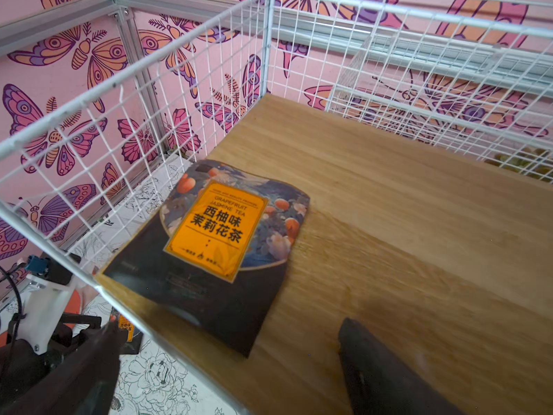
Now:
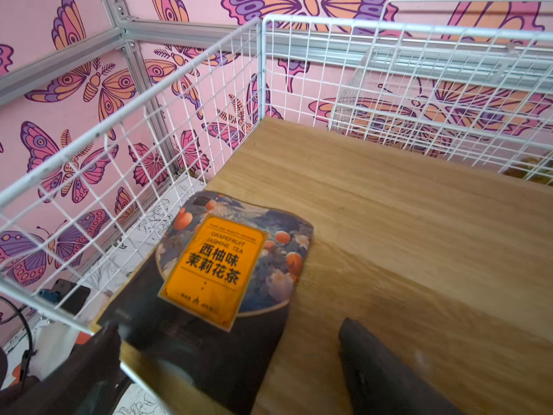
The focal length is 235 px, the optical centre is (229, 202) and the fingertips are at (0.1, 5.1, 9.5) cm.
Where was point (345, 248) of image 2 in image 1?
[338, 217]
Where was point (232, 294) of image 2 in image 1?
[235, 251]
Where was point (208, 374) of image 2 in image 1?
[212, 317]
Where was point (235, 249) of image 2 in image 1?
[238, 212]
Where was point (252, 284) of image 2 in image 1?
[254, 243]
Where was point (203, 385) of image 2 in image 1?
[207, 326]
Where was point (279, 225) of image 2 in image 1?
[278, 193]
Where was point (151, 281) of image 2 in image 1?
[156, 237]
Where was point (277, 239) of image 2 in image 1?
[277, 206]
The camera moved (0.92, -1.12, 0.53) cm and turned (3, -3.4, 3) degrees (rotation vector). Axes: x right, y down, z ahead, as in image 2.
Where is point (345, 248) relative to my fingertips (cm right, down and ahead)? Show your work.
Same point in image 1: (338, 217)
Lens distortion: small
Without the rotation = (338, 217) rotated by (-3, 3.4, -3) degrees = (357, 224)
Shift in y = 224 - 248 = -24 px
Pixels from centre = 224 - 202 = 22 px
Depth = (focal length * move down - pixels from centre * move ahead) / shift = (235 * (-1.12) - 22 * 0.53) / (-24) = (-263.2 - 11.66) / (-24) = -274.86 / (-24) = 11.5 cm
Right of the camera ~ 5.7 cm
Down from the camera ~ 2.1 cm
From the fingertips = (right, down, depth) - fingertips = (5.7, 2.1, 11.5) - (0.1, 5.1, 9.5) = (5.6, -3.0, 2.0) cm
Would the fingertips close on that exact spot? no
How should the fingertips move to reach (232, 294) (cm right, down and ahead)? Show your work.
Same point in image 1: (235, 251)
Lens distortion: small, but non-square pixels can throw off triangulation
Estimated depth ~ 10.6 cm
Right of the camera ~ 0.1 cm
Down from the camera ~ 3.9 cm
From the fingertips = (right, down, depth) - fingertips = (0.1, 3.9, 10.6) - (0.1, 5.1, 9.5) = (0.0, -1.2, 1.1) cm
Would the fingertips close on that exact spot? maybe
